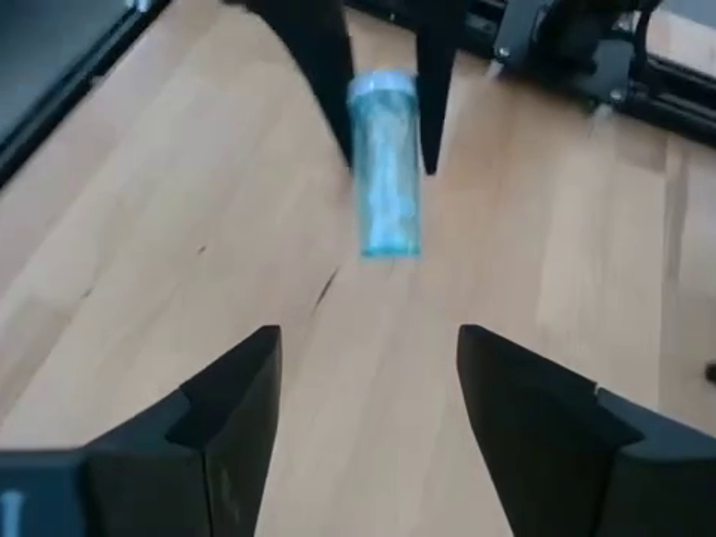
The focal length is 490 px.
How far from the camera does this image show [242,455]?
7.6cm

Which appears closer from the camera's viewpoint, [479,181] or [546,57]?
[479,181]

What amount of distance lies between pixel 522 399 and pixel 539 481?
1.3cm

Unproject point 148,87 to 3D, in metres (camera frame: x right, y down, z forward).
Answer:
(-0.172, -0.149, 0.381)

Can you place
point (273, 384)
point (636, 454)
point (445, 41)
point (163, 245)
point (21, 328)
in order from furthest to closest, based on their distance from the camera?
point (163, 245), point (21, 328), point (445, 41), point (273, 384), point (636, 454)

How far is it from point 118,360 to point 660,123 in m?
0.509

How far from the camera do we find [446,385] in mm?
320

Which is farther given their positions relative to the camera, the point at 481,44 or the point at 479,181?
the point at 481,44

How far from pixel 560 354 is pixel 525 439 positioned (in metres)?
0.290

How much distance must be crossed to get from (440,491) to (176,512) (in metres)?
0.269

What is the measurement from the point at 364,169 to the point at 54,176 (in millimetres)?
276

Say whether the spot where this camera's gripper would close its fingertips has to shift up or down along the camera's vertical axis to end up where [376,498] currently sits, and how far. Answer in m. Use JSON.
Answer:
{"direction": "down", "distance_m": 0.115}

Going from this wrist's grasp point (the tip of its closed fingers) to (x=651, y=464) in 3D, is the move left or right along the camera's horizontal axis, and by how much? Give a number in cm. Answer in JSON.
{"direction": "right", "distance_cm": 3.0}

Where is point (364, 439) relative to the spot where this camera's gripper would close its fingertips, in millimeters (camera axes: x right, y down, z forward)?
(0, 86, 184)

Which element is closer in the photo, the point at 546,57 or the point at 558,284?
the point at 558,284

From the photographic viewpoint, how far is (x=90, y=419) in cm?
26.7

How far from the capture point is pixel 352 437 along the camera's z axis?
293mm

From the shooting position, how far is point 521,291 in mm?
363

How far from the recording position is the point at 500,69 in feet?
1.520

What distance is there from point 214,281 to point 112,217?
0.285 feet

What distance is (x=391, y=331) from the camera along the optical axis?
0.329 metres

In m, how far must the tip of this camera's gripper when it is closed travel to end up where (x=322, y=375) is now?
0.204

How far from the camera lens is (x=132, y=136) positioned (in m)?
0.357

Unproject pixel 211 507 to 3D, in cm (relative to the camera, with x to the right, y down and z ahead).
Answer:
(-2.0, 3.2, 6.3)

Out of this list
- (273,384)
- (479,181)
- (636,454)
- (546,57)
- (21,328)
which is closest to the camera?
(636,454)

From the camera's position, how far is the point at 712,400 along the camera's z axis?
1.161ft

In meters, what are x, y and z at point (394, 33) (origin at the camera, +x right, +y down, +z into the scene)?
(0.034, -0.227, 0.467)
